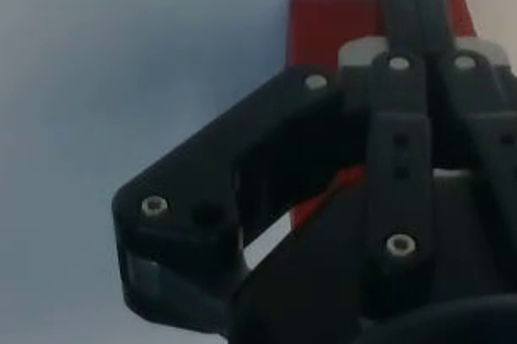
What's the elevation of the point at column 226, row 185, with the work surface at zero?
Its height is 12.2 cm.
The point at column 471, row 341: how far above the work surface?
It's 16.9 cm up.
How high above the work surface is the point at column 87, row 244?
It's 0.0 cm up.
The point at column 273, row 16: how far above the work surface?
It's 0.0 cm up.
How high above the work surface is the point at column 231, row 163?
It's 11.6 cm up.
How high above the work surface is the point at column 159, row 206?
Its height is 12.6 cm.
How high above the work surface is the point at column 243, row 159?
It's 11.3 cm up.
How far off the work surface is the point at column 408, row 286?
It's 15.3 cm up.
